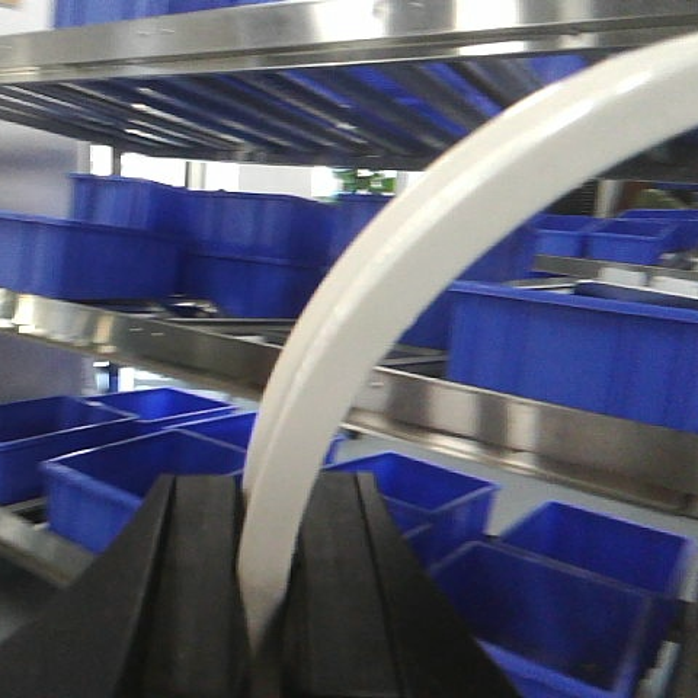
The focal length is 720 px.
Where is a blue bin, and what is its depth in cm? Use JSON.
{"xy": [640, 362], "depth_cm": 89.6}
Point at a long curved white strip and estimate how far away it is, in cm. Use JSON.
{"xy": [643, 95], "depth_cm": 7.4}
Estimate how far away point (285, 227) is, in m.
1.583
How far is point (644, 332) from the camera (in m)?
0.883
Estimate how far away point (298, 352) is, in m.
0.090
